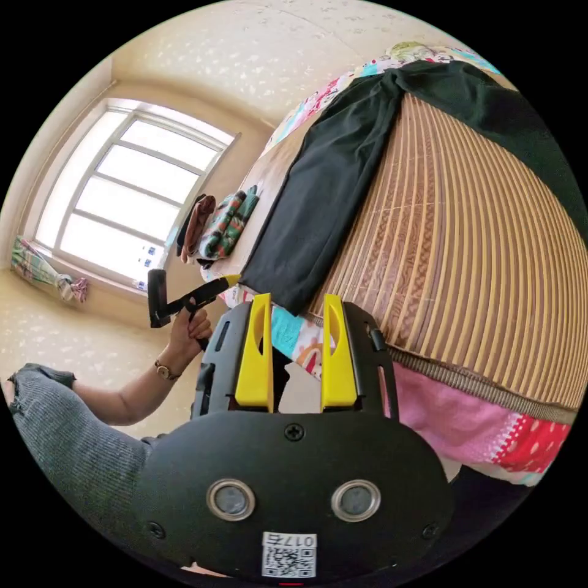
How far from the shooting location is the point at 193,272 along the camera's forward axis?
1.40m

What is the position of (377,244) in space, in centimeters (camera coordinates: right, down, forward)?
(8.6, -5.7, 16.2)

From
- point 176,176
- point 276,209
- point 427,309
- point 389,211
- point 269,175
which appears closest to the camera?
point 427,309

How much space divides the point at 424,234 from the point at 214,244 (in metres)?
0.59

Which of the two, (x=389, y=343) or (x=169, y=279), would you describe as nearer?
(x=389, y=343)

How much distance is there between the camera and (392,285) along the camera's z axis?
13.7cm

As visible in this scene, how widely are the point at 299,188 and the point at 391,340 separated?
334mm

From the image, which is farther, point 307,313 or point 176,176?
point 176,176

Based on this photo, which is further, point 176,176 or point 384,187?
point 176,176

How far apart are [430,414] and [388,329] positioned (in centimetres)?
7.7

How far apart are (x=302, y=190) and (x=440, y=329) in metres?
0.33

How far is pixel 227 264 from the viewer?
1.860 ft

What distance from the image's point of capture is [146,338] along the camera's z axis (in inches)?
47.56

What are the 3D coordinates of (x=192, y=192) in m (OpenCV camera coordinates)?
(-1.003, -1.041, 1.308)

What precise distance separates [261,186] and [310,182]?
43.4cm

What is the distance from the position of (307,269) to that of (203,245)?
0.54 meters

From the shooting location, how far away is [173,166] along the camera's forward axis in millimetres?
1160

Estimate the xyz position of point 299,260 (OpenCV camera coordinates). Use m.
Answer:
(0.007, -0.057, 0.242)

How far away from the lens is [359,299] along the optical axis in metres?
0.16

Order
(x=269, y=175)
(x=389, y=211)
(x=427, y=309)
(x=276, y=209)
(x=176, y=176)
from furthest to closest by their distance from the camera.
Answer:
1. (x=176, y=176)
2. (x=269, y=175)
3. (x=276, y=209)
4. (x=389, y=211)
5. (x=427, y=309)

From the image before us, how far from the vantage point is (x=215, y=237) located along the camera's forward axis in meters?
0.55

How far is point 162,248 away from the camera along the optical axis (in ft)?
4.23

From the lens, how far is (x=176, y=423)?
62.4 centimetres
